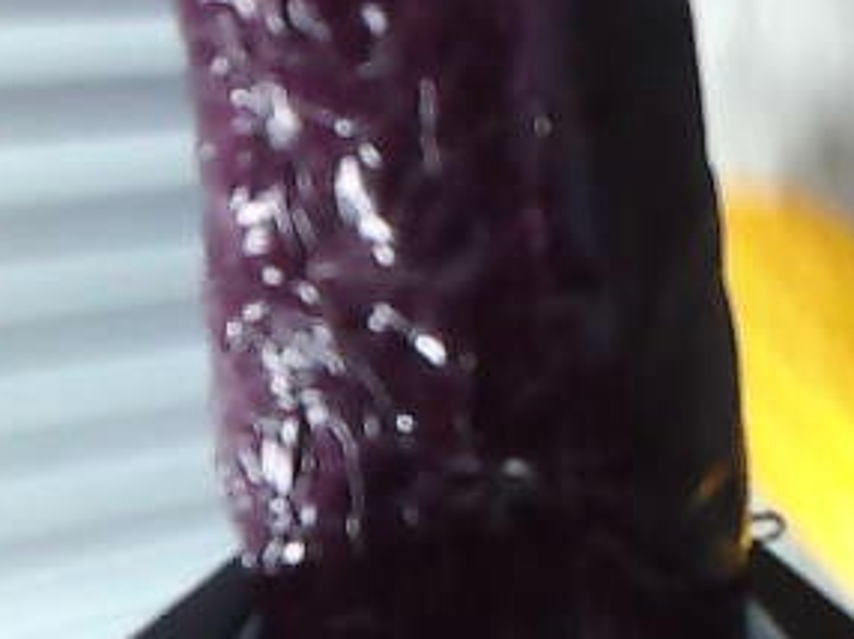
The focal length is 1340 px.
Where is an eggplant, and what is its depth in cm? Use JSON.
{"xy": [446, 249], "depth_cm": 9.3}
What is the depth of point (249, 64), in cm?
9.3
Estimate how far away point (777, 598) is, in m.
0.114
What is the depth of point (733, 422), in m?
0.103
